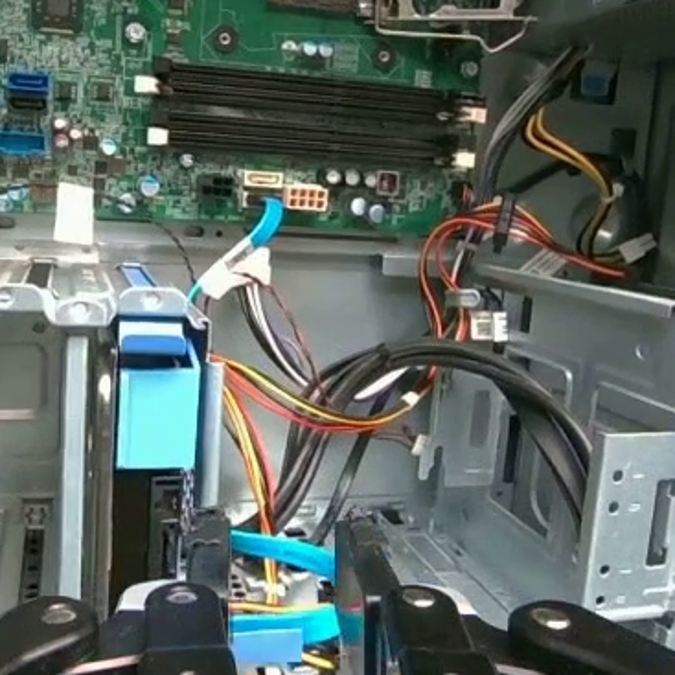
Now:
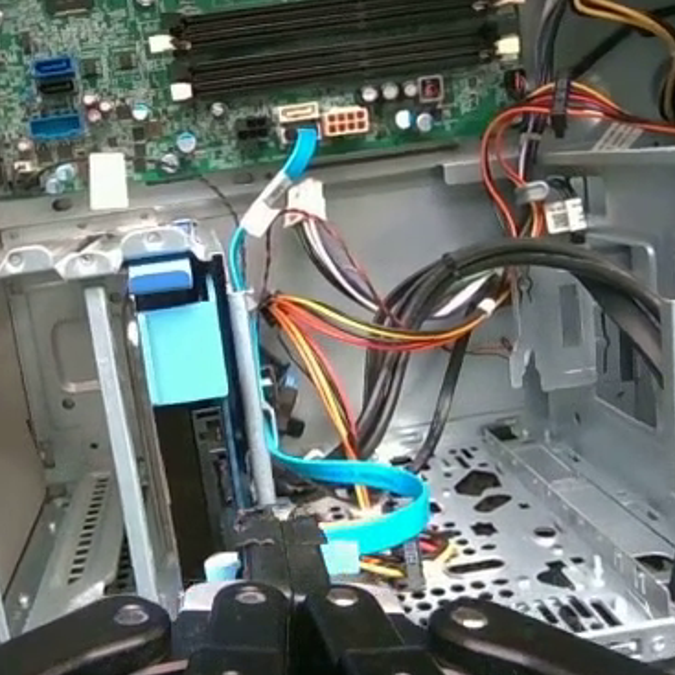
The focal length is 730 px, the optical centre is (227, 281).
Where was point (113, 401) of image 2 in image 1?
[75, 459]
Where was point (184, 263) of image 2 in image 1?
[178, 328]
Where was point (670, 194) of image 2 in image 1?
[597, 329]
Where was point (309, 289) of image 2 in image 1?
[240, 351]
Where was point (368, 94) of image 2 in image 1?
[332, 176]
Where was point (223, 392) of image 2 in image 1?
[190, 464]
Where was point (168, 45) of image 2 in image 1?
[153, 87]
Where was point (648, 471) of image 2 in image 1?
[532, 576]
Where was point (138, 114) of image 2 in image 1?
[107, 149]
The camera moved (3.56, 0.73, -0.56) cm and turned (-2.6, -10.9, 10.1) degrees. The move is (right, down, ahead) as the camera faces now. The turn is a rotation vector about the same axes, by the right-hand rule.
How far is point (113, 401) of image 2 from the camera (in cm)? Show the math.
Same point in image 1: (75, 459)
Lens distortion: small
Without the rotation = (75, 459) rotated by (2.6, 10.9, -10.1) degrees = (246, 433)
Shift in x = 246 - 113 = 133 px
Pixels from centre = 246 - 227 = 19 px
Depth = (focal length * move right - pixels from centre * move ahead) / shift = (730 * 3.56 - 19 * (-0.56)) / 133 = (2598.8 - (-10.64)) / 133 = 2609.44 / 133 = 19.6 cm
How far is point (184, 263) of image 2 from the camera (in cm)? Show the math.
Same point in image 1: (178, 328)
Lens distortion: small
Without the rotation = (178, 328) rotated by (2.6, 10.9, -10.1) degrees = (323, 291)
Shift in x = 323 - 184 = 139 px
Pixels from centre = 323 - 227 = 96 px
Depth = (focal length * move right - pixels from centre * move ahead) / shift = (730 * 3.56 - 96 * (-0.56)) / 139 = (2598.8 - (-53.76)) / 139 = 2652.56 / 139 = 19.1 cm
